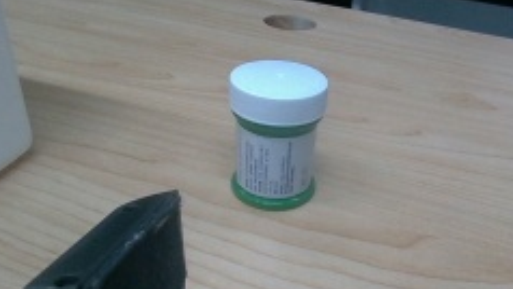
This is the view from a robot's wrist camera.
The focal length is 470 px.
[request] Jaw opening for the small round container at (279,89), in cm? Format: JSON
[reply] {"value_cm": 3.2}
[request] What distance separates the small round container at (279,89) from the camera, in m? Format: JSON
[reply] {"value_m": 0.185}
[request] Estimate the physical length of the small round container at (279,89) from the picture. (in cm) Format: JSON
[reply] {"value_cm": 6.4}
